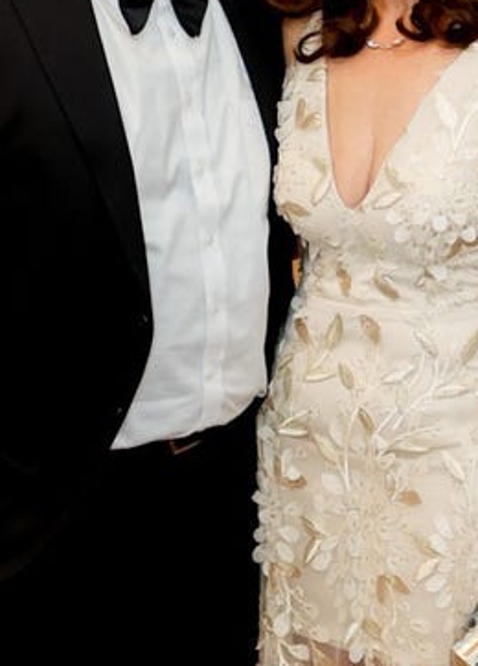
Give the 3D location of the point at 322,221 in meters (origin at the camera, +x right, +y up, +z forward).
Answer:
(0.10, 0.13, 1.85)

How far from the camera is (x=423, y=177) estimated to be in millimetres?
1804

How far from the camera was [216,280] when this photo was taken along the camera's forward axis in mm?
1824

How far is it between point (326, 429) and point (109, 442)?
278 millimetres

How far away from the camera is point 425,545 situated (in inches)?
75.3

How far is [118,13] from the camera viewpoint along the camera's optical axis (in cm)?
181

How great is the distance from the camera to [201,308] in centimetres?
183

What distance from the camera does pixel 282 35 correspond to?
6.55ft

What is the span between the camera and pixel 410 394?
187 cm

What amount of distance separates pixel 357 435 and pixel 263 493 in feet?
0.58

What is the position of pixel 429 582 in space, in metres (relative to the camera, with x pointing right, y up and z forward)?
(0.23, -0.30, 1.92)

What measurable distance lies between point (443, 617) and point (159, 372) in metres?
0.46

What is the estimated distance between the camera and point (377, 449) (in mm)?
1897

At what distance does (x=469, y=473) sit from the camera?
6.18 feet

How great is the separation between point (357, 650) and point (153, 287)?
1.80 feet

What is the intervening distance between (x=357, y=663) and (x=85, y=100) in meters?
0.80

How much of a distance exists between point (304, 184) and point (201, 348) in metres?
0.23

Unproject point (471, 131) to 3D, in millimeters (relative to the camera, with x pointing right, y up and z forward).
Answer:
(268, 232, 1790)
